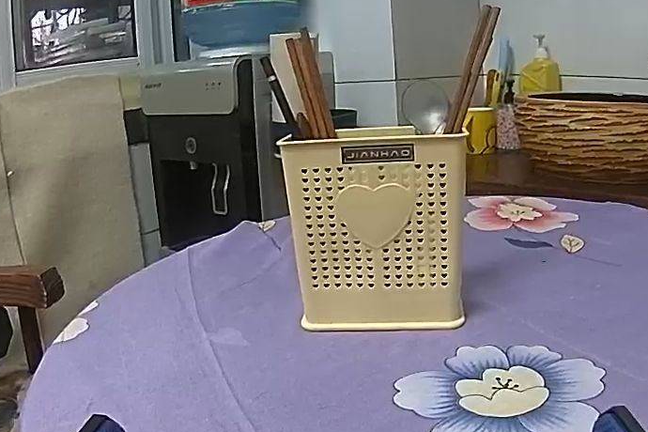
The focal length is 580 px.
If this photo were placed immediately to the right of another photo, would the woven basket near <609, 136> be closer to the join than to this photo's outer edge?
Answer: No.
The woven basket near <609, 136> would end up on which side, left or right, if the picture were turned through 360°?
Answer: Right.
